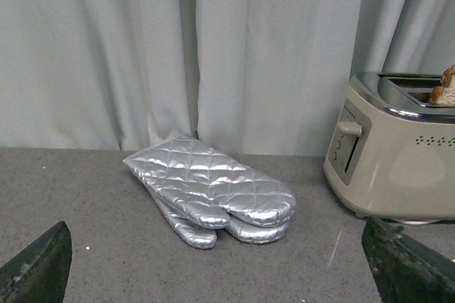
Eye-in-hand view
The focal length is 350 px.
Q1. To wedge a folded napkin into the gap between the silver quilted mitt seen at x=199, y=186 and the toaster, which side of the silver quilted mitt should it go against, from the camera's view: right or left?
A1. Right

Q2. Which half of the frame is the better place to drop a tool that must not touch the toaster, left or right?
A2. Left

